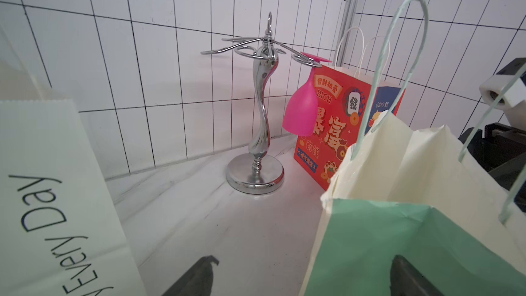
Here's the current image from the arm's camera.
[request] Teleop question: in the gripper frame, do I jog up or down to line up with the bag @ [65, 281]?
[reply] It's down in the gripper's frame.
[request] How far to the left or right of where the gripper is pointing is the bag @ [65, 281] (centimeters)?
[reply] That's 17 cm to the left.
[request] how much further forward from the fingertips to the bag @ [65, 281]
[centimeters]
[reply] 3 cm or so.
